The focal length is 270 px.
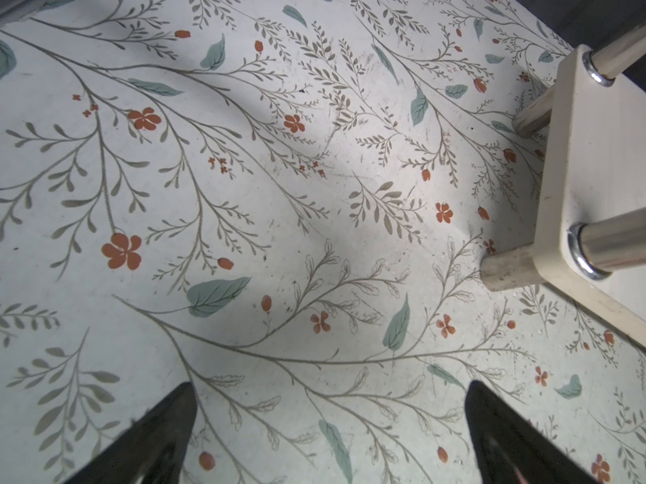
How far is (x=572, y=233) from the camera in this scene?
0.143 metres

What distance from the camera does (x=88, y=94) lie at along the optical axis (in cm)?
15.9

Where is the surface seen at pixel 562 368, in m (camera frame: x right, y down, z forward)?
(0.179, 0.088, 0.198)

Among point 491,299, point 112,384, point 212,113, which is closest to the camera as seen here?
point 112,384

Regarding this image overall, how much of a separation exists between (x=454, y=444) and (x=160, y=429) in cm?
16.3

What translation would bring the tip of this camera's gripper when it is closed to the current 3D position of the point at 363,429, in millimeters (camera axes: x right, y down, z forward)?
(20, 46, 56)

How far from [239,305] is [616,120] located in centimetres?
28.8

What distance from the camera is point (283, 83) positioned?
19.9 cm

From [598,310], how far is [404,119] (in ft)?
0.571

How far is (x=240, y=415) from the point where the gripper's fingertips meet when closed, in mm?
67

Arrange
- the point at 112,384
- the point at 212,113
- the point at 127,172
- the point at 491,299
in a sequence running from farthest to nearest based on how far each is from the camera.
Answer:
1. the point at 491,299
2. the point at 212,113
3. the point at 127,172
4. the point at 112,384

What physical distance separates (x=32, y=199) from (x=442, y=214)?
0.802 feet

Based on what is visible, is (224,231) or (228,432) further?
(224,231)

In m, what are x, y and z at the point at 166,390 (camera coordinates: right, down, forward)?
(-0.074, 0.066, 0.131)

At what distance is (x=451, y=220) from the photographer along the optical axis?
0.208 meters

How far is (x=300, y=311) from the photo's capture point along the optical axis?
15.8cm

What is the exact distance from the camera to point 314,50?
217 millimetres

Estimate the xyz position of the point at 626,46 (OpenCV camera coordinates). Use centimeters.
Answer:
(21.3, -12.9, 18.5)

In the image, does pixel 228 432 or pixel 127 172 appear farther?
pixel 127 172

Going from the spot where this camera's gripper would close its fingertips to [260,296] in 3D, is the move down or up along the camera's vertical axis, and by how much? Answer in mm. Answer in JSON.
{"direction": "up", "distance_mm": 22}

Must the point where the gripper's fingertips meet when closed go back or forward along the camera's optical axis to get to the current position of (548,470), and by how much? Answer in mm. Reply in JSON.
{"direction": "back", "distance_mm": 34}

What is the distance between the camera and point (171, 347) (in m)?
0.136

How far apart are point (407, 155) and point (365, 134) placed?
3.7 cm

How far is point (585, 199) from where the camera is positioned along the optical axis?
0.513ft

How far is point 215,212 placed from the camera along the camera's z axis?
0.527ft

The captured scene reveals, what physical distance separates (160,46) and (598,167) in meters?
0.292

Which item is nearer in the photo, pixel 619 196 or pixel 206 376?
pixel 206 376
